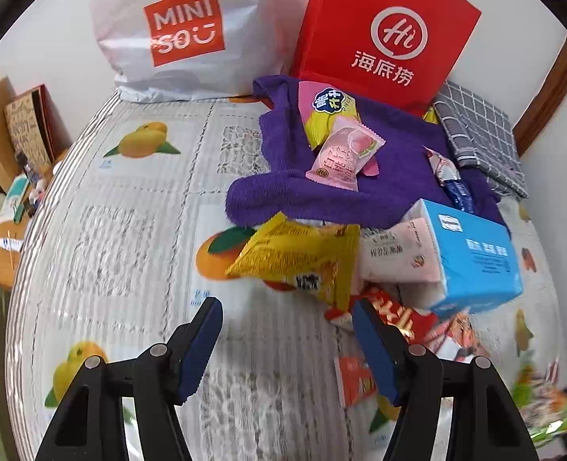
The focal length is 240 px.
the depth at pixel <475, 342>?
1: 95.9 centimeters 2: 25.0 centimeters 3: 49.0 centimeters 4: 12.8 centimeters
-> 4
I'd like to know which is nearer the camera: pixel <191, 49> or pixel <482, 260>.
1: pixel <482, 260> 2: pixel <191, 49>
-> 1
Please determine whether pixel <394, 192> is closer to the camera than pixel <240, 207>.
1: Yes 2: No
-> 2
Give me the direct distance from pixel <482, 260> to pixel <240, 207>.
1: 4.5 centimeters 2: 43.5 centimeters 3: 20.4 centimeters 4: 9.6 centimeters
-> 3
